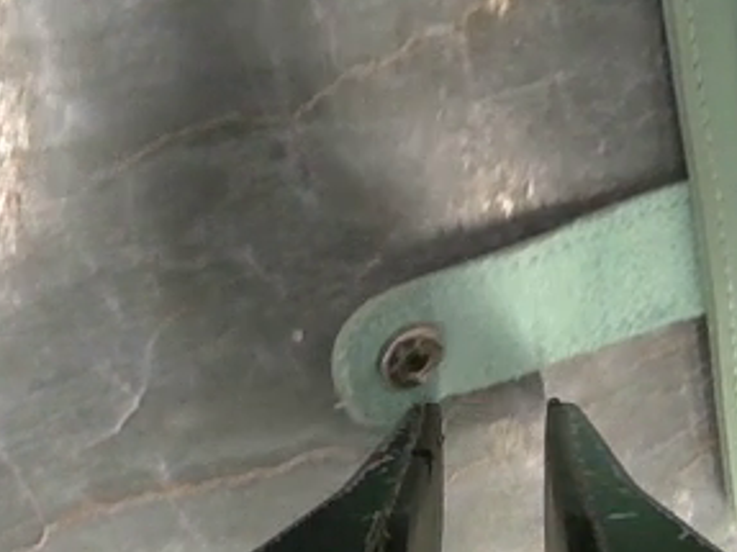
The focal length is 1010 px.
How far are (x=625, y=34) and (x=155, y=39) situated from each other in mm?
61

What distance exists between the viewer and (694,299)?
14.9cm

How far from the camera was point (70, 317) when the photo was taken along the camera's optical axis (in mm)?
138

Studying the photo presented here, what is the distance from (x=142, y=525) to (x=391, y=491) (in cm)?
5.6

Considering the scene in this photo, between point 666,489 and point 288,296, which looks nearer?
point 288,296

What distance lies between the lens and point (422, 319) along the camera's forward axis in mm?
145

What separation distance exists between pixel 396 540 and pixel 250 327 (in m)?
0.054

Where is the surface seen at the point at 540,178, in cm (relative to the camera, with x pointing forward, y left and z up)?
(14.1, -2.4, 1.4)

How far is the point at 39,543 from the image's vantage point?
0.149m

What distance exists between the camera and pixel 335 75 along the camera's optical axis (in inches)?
5.20

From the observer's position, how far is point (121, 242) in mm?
135

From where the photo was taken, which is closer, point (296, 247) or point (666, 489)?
point (296, 247)

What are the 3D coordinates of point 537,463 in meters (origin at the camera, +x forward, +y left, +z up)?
(0.157, -0.027, -0.030)

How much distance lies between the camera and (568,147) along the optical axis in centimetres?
14.0

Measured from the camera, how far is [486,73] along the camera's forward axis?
135 millimetres

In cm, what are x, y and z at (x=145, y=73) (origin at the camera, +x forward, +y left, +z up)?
(12.9, 2.7, 2.5)

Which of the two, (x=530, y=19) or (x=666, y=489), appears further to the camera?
(x=666, y=489)

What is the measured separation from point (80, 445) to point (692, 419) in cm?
9.3

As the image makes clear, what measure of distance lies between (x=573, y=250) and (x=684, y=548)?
6.3 centimetres

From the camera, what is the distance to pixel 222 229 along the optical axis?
13.7 cm

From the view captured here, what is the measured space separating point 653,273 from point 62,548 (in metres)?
0.095
